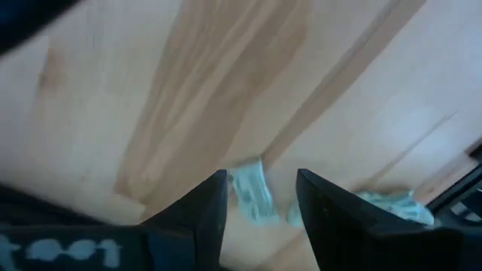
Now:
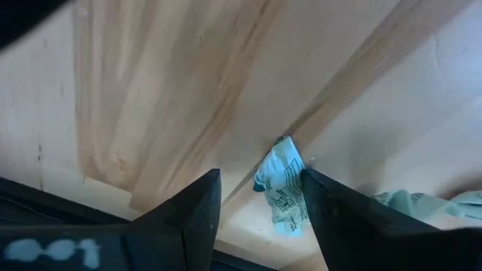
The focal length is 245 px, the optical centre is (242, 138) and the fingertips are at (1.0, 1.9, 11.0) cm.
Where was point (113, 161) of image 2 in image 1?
[143, 179]
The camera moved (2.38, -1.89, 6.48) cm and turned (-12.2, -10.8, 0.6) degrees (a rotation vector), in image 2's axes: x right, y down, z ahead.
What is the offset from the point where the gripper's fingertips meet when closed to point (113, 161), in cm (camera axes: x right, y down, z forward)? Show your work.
Same point in image 1: (143, 179)
Lens distortion: small
Corrected for the turn = (143, 179) rotated by (12.2, 10.8, -0.6) degrees = (195, 126)
Parallax in x = 195 - 113 = 82 px
Pixels from centre = 195 - 242 = -47 px
Depth = (focal length × move right - pixels from centre × move ahead) / parallax = (245 × 2.38 - (-47) × 6.48) / 82 = (583.1 - (-304.56)) / 82 = 887.66 / 82 = 10.8 cm
Right of the camera = (x - centre x) × depth / focal length = (113 - 242) × 10.8 / 245 = -5.7 cm
Down from the camera = (y - centre y) × depth / focal length = (161 - 138) × 10.8 / 245 = 1.0 cm
From the fingertips = (right, down, depth) - fingertips = (-5.7, 1.0, 10.8) - (1.0, 1.9, 11.0) = (-6.7, -0.9, -0.2) cm
Between the fingers? no
